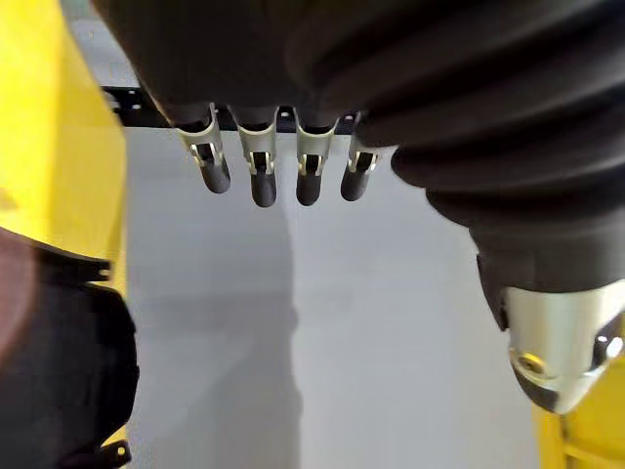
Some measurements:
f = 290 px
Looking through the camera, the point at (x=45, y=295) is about 201 mm away.
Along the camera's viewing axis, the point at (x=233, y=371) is 641 mm out.
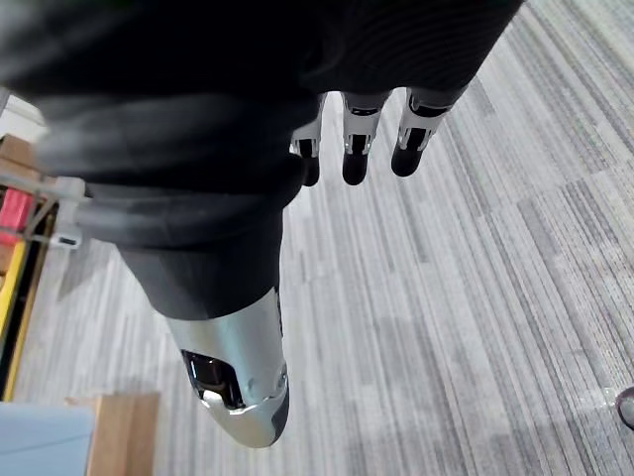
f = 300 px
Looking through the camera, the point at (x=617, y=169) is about 497 mm away.
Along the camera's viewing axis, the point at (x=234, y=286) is 63 mm out.
